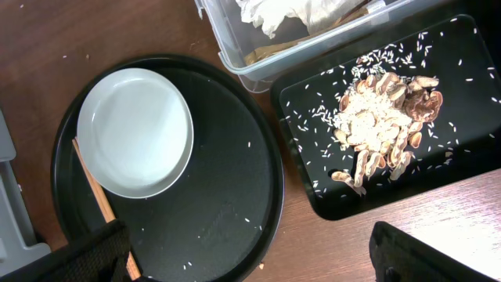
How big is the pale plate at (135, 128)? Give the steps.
Physical size ≈ 19.1 cm
Opposite edges: (119, 70), (151, 195)
Size in the image = √((151 − 119)² + (195 − 70)²) = 129 px
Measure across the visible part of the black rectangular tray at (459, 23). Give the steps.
Physical size ≈ 19.6 cm
Opposite edges: (378, 32), (430, 189)
Size in the image = √((430 − 378)² + (189 − 32)²) = 165 px
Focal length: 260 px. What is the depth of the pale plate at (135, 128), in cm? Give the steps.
Distance from the camera = focal length × physical size ÷ size in the image = 260 × 19.1 ÷ 129 = 38.5 cm
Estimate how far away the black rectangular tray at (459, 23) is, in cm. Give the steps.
Distance from the camera = focal length × physical size ÷ size in the image = 260 × 19.6 ÷ 165 = 30.9 cm
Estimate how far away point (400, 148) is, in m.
0.315
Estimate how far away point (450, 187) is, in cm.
31.2
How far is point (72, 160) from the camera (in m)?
0.408
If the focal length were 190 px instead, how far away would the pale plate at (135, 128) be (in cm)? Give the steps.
Distance from the camera = focal length × physical size ÷ size in the image = 190 × 19.1 ÷ 129 = 28.1 cm
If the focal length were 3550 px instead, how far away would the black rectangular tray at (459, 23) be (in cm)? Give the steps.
Distance from the camera = focal length × physical size ÷ size in the image = 3550 × 19.6 ÷ 165 = 421.7 cm
